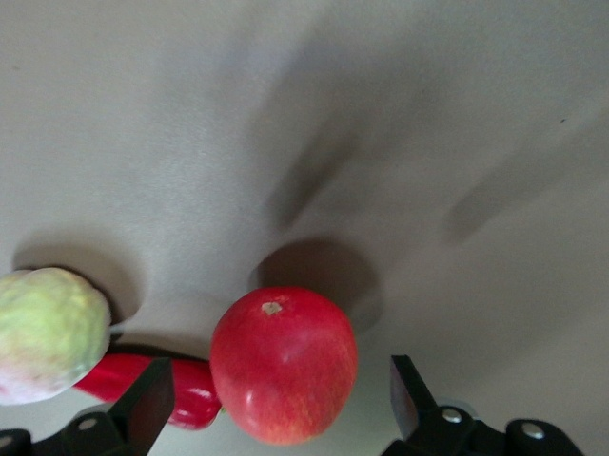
If the chili at 182,385 were pushed directly toward the centre of the photo, which way would it move in the image, right or left?

Right.

In standard pixel coordinates, does the fruit at 284,363 have a larger x-coordinate than the chili at 182,385?

Yes.

